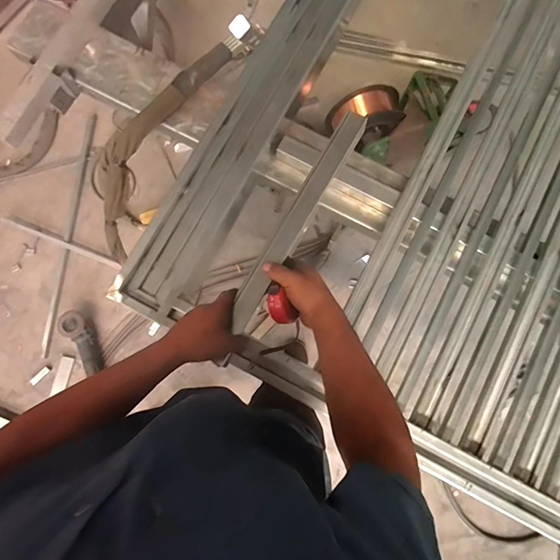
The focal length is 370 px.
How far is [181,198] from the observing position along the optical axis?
2.408 feet

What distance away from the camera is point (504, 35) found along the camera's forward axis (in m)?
0.83

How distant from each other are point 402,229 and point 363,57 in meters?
1.34

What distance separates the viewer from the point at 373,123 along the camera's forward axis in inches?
48.97

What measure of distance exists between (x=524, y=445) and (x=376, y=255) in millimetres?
442

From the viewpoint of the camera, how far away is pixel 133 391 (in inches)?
18.92

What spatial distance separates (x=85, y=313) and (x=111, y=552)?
1.46 m

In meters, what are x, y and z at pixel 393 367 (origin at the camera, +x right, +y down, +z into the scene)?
(0.213, 0.165, 0.696)

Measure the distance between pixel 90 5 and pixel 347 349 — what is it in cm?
99.8

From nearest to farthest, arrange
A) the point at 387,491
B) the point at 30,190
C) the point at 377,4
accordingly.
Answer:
the point at 387,491 < the point at 30,190 < the point at 377,4

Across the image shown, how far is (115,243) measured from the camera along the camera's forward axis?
1.06m

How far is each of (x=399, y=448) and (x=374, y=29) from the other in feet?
7.04

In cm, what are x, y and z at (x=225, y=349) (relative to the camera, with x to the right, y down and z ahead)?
(-8.0, 10.2, 54.1)

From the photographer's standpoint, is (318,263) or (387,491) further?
(318,263)

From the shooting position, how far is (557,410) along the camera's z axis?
2.274 feet

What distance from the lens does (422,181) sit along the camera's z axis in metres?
0.76

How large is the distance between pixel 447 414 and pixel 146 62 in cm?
102.5

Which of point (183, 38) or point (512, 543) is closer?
point (512, 543)

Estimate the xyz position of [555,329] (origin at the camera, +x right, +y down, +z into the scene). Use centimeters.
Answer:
(54.2, 9.7, 72.6)

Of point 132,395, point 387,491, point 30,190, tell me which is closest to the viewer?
point 387,491

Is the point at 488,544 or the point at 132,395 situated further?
the point at 488,544

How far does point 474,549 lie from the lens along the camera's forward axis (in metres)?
1.35

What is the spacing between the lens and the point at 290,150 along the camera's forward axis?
81.6 centimetres
